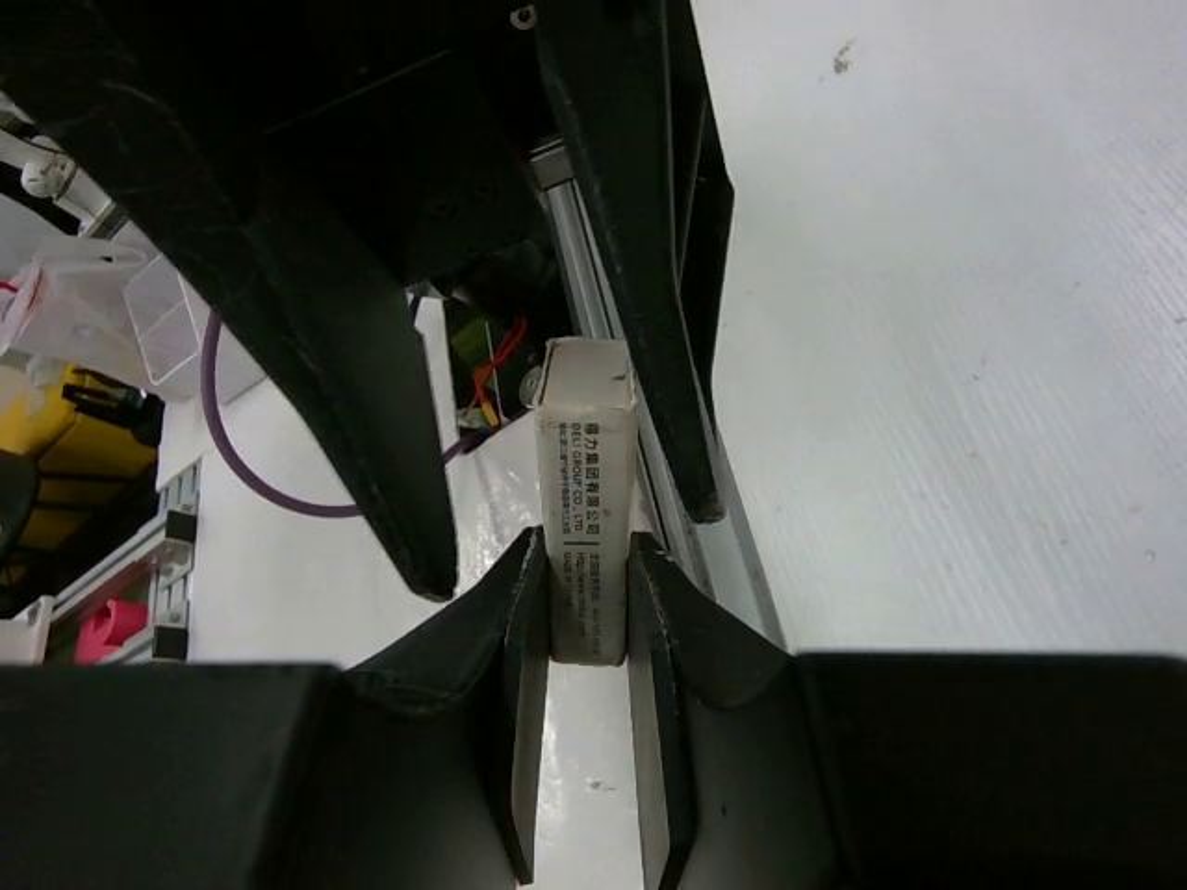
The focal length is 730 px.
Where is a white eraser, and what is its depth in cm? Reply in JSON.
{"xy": [587, 436], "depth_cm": 11.4}
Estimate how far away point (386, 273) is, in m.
0.16
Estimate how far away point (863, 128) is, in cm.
39.3
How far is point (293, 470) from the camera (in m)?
0.65
